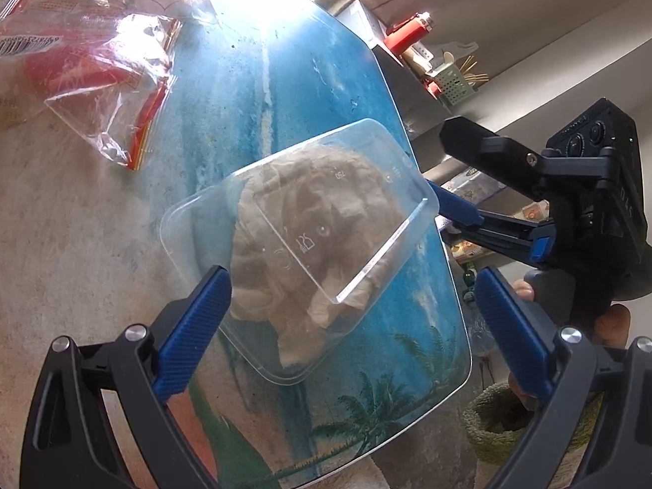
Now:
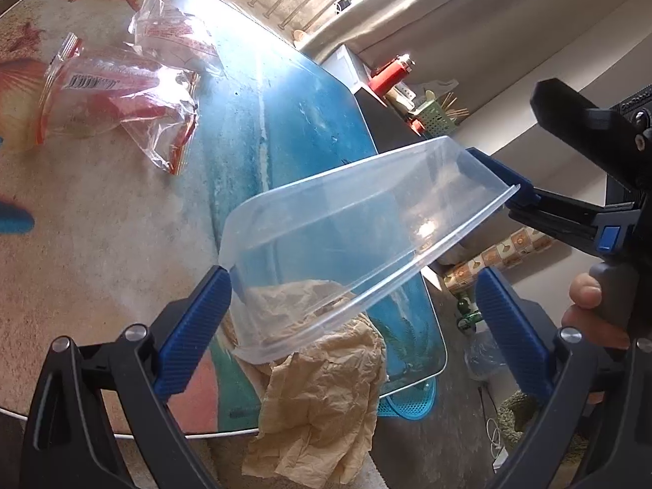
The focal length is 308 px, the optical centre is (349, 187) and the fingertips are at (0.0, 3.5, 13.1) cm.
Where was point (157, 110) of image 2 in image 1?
[115, 73]
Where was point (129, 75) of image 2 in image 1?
[77, 28]
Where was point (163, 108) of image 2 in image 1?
[122, 71]
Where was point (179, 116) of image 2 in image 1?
[148, 80]
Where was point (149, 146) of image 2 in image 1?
[99, 129]
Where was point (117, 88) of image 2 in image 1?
[57, 47]
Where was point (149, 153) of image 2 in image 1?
[98, 141]
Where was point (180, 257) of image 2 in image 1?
[147, 295]
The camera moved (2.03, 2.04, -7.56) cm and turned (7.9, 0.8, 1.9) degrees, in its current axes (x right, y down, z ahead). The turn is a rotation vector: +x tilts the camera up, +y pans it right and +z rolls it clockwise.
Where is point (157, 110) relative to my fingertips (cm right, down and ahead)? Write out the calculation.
Same point in image 1: (115, 73)
Lens distortion: too large to triangulate
Depth ≈ 19.1 cm
Right of the camera ≈ -14.2 cm
Down from the camera ≈ -5.7 cm
Offset = (right, down, depth) - fingertips = (-14.2, -5.7, 19.1) - (0.0, 3.5, 13.1) = (-14.2, -9.2, 6.0) cm
Would the fingertips close on that exact spot? no
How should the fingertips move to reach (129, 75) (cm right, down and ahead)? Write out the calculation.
Same point in image 1: (77, 28)
Lens distortion: too large to triangulate
Depth ≈ 17.8 cm
Right of the camera ≈ -16.7 cm
Down from the camera ≈ -8.5 cm
Offset = (right, down, depth) - fingertips = (-16.7, -8.5, 17.8) - (0.0, 3.5, 13.1) = (-16.7, -12.0, 4.7) cm
Would the fingertips close on that exact spot? no
